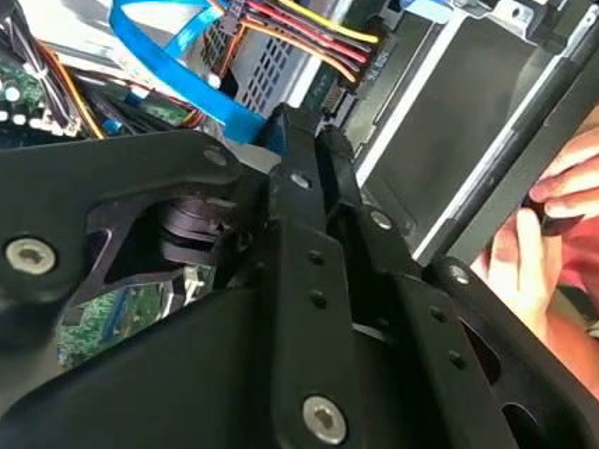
The distance from the camera to the spot at pixel <241, 272> is 0.098 metres.
The spot at pixel <51, 337> appears at a camera distance of 0.071 metres.
The camera's distance to the spot at pixel <500, 262> comes out to 0.491 metres.
The camera's distance to the spot at pixel <522, 389> comes out to 0.102 metres.
Of the spot at pixel <594, 288> and the spot at pixel <93, 178>, the camera is farther from the spot at pixel <594, 288>.
The z-distance from the camera to the spot at pixel <254, 385> is 0.071 metres.
